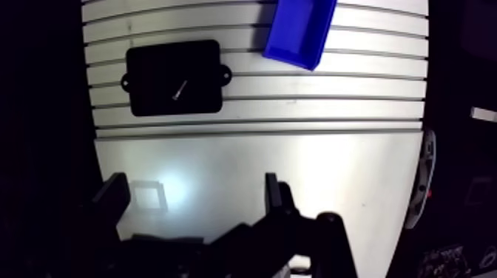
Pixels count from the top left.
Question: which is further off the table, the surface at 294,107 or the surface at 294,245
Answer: The surface at 294,245.

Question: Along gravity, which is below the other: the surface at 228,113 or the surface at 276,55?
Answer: The surface at 228,113.

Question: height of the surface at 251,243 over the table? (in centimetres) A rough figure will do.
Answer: 50 centimetres.

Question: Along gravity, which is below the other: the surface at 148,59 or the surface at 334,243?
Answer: The surface at 148,59.

